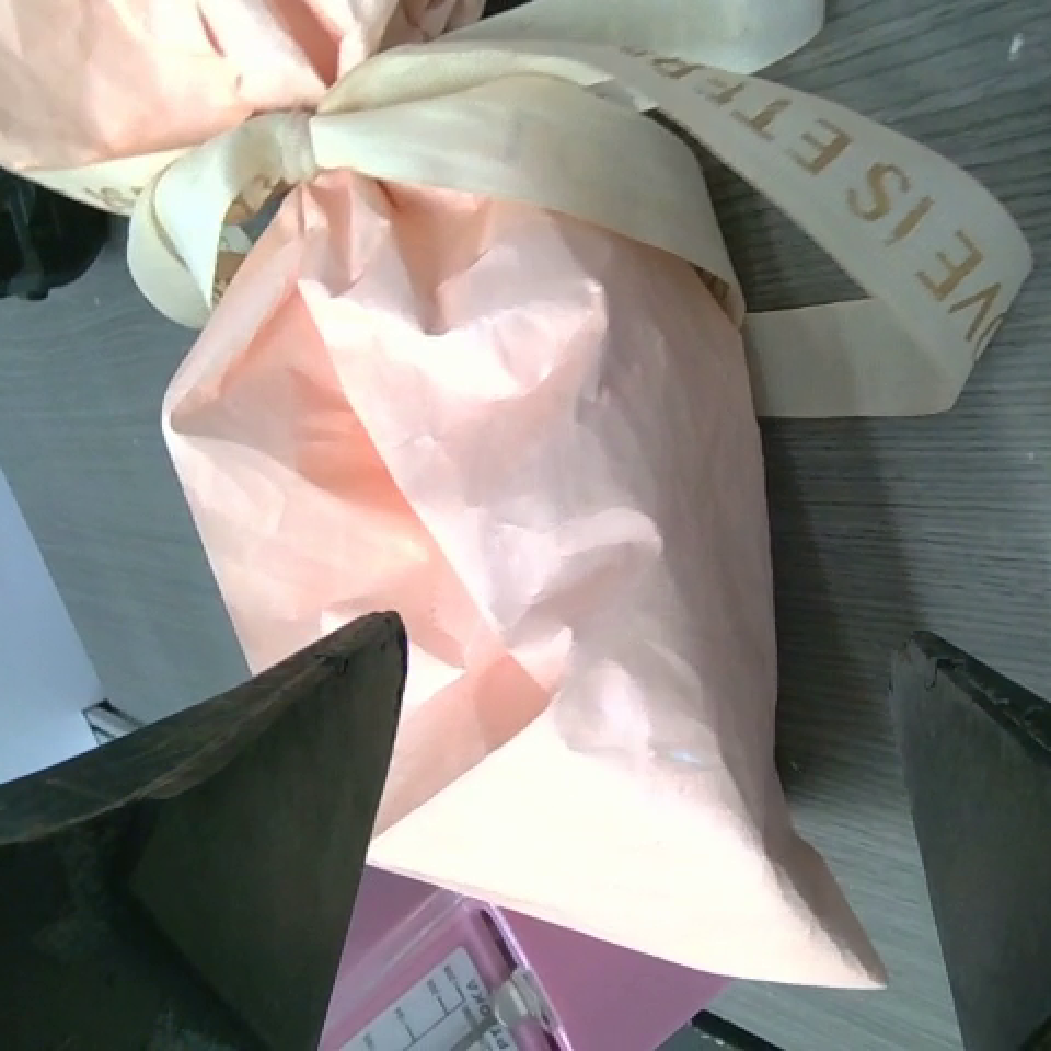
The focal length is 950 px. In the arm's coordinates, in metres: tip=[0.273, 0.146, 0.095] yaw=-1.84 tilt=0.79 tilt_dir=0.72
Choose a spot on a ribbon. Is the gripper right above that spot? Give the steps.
Ribbon: at (491, 110)
Where the gripper would land: (896, 472)
Gap right in the picture ≈ -0.064 m
Gap up in the picture ≈ 0.073 m
Picture right, in the arm's axes = (cos(yaw), sin(yaw)) = (cos(-1.84), sin(-1.84)) = (-0.266, -0.964)
Picture up, in the arm's axes = (-sin(yaw), cos(yaw)) = (0.964, -0.266)
Move = gap right · picture right + gap up · picture up = -0.064 · (-0.266, -0.964) + 0.073 · (0.964, -0.266) = (0.087, 0.042) m
Goal = tip + move = (0.273, 0.146) + (0.087, 0.042) = (0.360, 0.188) m
Length of the move = √(0.087² + 0.042²) = 0.097 m
Lined up (within 0.02 m)? 0.097 ≥ 0.02, so no
